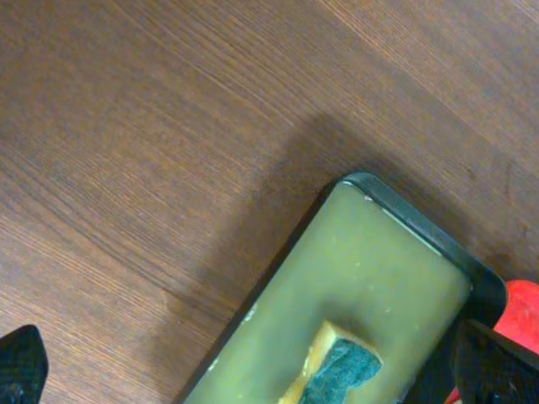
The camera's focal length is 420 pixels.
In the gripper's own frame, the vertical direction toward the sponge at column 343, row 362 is down.
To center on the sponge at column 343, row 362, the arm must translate right.
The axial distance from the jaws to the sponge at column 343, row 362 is 17.1 centimeters.
